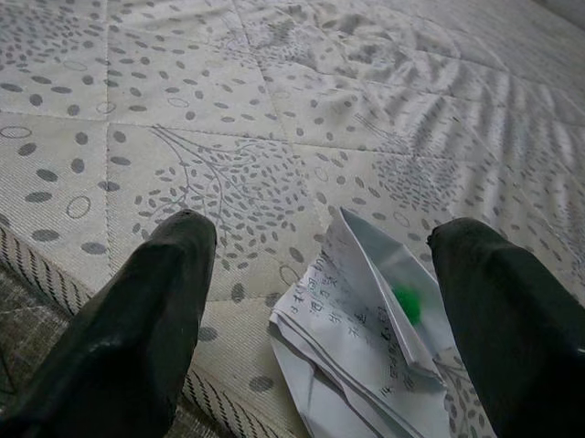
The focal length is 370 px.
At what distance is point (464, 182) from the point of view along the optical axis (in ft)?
0.927

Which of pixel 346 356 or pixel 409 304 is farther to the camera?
pixel 409 304

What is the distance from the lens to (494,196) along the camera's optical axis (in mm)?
285

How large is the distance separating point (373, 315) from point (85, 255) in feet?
0.376

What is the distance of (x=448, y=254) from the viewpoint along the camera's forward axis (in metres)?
0.094

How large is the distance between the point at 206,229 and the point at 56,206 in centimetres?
9.1

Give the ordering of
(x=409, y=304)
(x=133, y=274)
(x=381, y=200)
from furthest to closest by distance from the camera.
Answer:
(x=381, y=200) → (x=409, y=304) → (x=133, y=274)

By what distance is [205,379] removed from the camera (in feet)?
0.424

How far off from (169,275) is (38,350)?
96mm

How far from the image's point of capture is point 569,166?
0.381 m

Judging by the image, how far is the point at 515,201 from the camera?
294 millimetres

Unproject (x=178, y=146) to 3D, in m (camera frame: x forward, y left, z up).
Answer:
(0.196, 0.062, 0.037)

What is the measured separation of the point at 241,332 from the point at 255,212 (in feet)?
0.207

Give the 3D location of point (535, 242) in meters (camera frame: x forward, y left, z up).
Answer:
(0.267, -0.173, -0.019)

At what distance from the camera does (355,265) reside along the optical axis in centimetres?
15.0

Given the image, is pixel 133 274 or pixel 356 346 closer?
pixel 133 274

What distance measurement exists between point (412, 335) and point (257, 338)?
5.9 centimetres

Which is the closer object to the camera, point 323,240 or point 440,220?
point 323,240

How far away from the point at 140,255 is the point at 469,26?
0.687 metres

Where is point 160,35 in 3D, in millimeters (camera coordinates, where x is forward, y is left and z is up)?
(258, 94, 126)

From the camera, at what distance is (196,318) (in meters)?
0.088

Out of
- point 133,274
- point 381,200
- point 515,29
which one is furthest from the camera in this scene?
point 515,29

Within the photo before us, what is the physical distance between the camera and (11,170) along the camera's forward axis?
0.153 meters
